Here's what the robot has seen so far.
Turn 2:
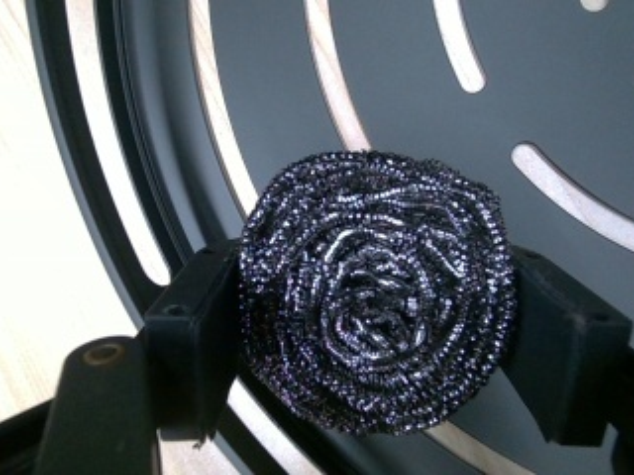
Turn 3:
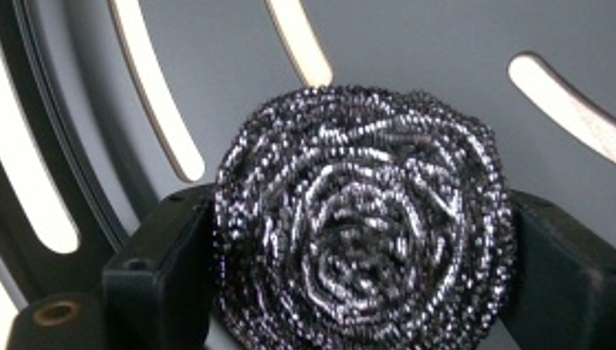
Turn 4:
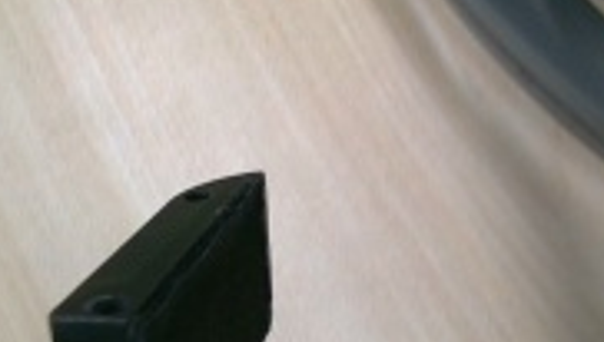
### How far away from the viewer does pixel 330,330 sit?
Maybe 18.1 cm.

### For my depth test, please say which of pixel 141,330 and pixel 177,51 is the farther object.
Pixel 177,51, by depth.

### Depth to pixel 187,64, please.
19.8 cm from the camera.

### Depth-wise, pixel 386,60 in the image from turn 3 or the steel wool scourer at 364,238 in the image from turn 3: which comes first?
Going with the steel wool scourer at 364,238 in the image from turn 3.

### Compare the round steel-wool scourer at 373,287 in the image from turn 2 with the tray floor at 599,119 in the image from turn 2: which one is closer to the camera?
It looks like the round steel-wool scourer is nearer.

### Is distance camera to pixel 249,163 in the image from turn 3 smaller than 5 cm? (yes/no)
no

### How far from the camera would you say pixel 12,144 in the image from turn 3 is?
Estimated at 13.4 cm.

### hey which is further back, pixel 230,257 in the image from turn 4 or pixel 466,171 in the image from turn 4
Pixel 466,171 in the image from turn 4, by depth.

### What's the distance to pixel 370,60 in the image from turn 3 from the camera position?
Close to 12.0 cm.

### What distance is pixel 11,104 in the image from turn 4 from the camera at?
It's about 21.3 cm away.

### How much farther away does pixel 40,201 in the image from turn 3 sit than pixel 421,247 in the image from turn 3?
6.7 cm farther.

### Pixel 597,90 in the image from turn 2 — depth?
Close to 12.6 cm.

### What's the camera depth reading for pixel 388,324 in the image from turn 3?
Looks like 6.8 cm.

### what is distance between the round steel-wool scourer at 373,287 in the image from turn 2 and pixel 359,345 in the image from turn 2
They're about 0.9 cm apart.

